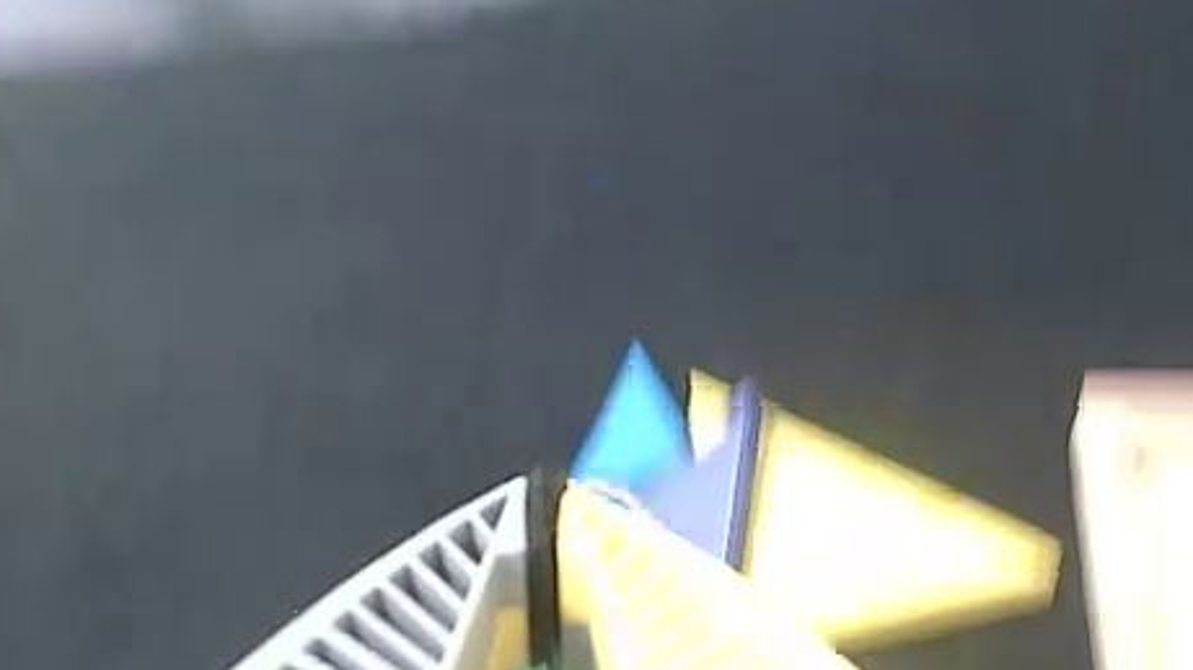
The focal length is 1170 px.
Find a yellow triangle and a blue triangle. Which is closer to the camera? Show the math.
Yellow triangle: at (878, 554), depth ≈ 26.6 cm
Blue triangle: at (637, 438), depth ≈ 29.8 cm
Depths: 26.6 < 29.8
Closer to the camera: yellow triangle
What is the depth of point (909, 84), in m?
0.378
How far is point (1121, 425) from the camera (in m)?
0.277
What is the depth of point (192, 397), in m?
0.348
